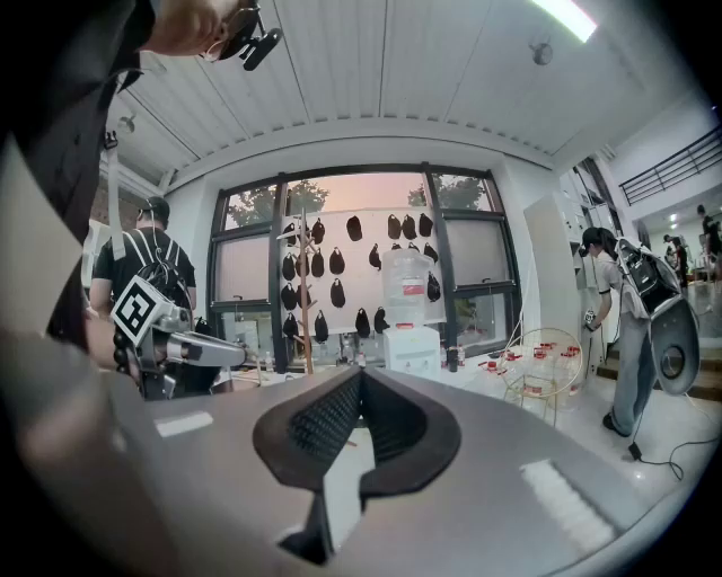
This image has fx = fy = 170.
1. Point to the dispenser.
column 412, row 351
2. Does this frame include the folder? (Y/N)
N.
